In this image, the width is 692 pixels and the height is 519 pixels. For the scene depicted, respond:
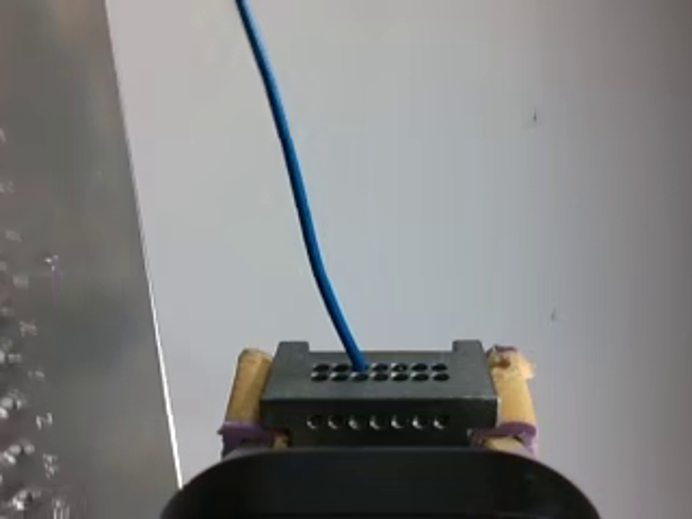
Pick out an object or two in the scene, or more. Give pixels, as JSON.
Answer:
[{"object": "black connector", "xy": [379, 394]}, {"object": "blue cable", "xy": [295, 184]}]

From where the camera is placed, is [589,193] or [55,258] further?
[589,193]

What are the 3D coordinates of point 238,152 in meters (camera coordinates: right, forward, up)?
(-0.145, 0.897, 0.145)

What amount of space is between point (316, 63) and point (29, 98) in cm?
81.4

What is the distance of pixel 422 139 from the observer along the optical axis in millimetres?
1135

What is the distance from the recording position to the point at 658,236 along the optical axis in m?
1.411

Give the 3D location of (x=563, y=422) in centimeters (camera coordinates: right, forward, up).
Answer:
(43.5, 128.0, -32.7)

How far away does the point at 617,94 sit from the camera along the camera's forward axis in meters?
1.362

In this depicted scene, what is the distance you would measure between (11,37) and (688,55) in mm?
1547

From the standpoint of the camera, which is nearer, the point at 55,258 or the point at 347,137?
the point at 55,258

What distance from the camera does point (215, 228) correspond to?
87.9 centimetres

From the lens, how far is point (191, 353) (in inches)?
33.82

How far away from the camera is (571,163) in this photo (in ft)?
4.265

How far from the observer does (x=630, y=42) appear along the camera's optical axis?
138.1 centimetres

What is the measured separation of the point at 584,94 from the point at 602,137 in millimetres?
97

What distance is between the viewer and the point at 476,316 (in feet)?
3.881

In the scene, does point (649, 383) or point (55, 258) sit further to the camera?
point (649, 383)

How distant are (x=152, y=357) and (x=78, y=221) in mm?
67
